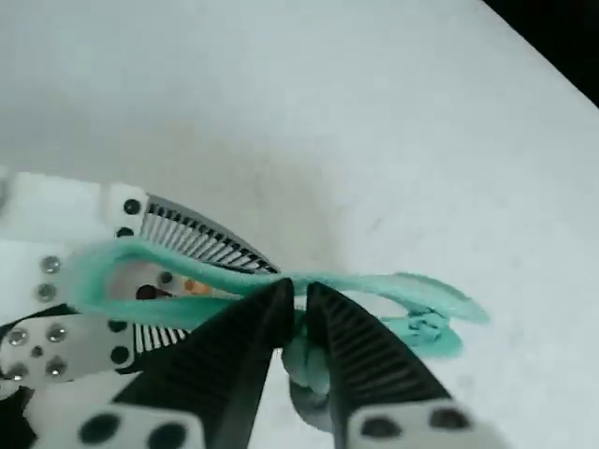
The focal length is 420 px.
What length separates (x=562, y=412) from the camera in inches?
12.92

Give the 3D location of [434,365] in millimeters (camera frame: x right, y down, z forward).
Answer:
(94, 106, 319)

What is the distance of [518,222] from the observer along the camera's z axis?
35.5cm

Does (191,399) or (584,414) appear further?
(584,414)

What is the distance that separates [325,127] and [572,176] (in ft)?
0.725

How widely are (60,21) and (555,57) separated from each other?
16.99 inches

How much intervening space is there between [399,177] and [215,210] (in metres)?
0.151

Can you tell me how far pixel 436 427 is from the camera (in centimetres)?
7.5

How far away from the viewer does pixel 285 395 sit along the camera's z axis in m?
0.296

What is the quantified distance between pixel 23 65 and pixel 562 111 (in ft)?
1.480

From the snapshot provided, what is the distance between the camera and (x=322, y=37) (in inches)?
14.50

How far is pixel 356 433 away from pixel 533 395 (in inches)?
12.48

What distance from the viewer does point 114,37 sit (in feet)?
1.116

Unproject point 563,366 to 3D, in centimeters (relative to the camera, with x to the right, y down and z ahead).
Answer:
(20.2, 11.3, 33.7)

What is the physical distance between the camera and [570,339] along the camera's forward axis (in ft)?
1.122

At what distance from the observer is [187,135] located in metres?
0.331

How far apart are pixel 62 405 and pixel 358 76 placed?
32.5 centimetres

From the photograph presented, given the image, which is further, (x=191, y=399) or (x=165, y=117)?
(x=165, y=117)

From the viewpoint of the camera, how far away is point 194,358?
0.317 feet

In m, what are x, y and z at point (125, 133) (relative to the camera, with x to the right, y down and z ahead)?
(-0.141, -0.070, 0.323)

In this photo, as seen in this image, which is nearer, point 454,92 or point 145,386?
point 145,386
